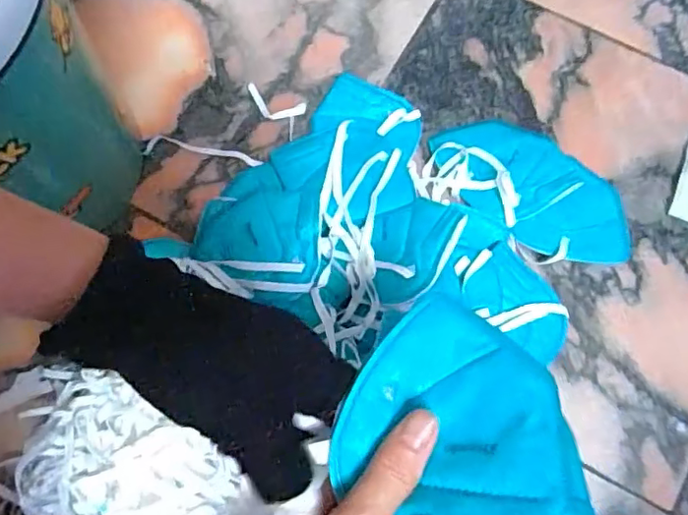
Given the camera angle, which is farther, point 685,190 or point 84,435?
point 685,190

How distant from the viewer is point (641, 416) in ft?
1.663

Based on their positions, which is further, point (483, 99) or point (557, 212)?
point (483, 99)

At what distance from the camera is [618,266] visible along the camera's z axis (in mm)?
540

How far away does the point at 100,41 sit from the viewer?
23.70 inches

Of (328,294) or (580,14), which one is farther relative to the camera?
(580,14)

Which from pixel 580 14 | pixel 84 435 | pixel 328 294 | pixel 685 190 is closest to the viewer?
pixel 84 435

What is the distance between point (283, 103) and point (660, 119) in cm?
37.9

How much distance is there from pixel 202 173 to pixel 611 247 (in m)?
0.396

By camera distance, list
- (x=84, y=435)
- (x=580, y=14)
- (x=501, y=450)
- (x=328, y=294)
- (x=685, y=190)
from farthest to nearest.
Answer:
(x=580, y=14) > (x=685, y=190) > (x=328, y=294) > (x=84, y=435) > (x=501, y=450)

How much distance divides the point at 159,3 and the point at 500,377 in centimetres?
55.4

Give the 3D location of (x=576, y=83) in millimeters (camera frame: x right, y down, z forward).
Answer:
(239, -179, 597)

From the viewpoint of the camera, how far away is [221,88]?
597mm

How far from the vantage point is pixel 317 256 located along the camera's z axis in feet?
1.636

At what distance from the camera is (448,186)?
1.798ft

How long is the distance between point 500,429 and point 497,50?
18.18 inches

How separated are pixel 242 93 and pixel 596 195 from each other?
363 mm

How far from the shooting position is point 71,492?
0.413 meters

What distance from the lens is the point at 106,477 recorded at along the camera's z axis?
39.7cm

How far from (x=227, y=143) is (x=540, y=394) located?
0.415m

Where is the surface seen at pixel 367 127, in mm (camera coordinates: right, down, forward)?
(23, -127, 567)

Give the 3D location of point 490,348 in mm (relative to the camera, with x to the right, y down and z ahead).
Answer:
(73, 45, 288)

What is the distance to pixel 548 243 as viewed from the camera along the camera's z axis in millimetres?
532
